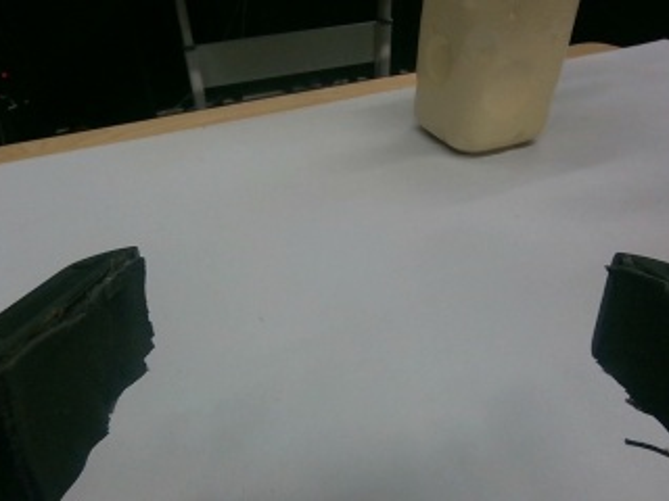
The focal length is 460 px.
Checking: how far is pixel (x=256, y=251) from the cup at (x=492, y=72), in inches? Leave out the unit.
7.6
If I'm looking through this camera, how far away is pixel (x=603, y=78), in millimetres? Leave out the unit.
474
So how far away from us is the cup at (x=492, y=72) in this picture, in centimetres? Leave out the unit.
29.6
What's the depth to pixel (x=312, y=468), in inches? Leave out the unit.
6.2
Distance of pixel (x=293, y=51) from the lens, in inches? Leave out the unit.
67.7
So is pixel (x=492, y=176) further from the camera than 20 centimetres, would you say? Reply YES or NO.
YES
